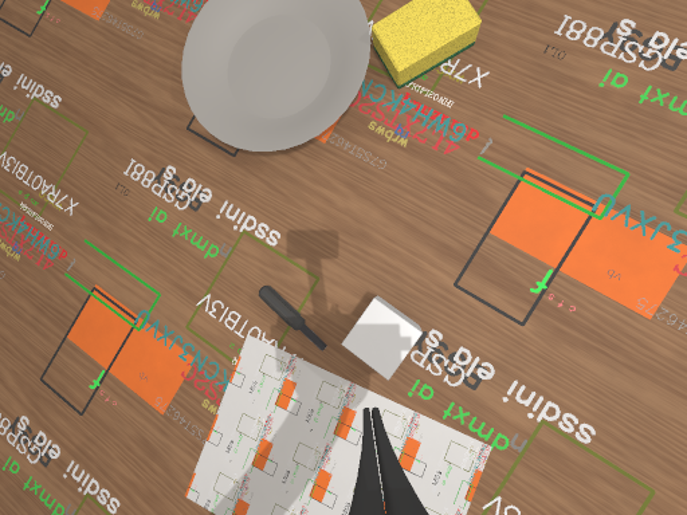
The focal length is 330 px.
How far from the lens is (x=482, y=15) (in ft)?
1.241

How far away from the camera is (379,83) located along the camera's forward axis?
39.3cm

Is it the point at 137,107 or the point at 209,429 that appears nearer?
the point at 209,429

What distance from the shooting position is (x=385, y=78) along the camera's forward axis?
1.287ft

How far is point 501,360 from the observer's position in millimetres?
348

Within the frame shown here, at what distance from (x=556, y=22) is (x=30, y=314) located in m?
0.758

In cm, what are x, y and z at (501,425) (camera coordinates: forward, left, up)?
(34.3, -16.5, -17.7)

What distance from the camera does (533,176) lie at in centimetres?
35.6

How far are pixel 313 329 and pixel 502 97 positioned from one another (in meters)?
0.341

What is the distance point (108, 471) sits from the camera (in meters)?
0.416

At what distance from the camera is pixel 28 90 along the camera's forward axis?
0.483 m

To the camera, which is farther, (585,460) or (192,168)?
(192,168)

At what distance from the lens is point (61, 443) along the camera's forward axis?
431 millimetres

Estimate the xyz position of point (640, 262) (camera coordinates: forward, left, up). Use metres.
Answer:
(0.333, -0.302, -0.005)

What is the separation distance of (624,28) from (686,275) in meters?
0.268

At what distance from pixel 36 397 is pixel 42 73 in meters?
0.463

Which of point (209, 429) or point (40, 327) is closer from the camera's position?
point (209, 429)
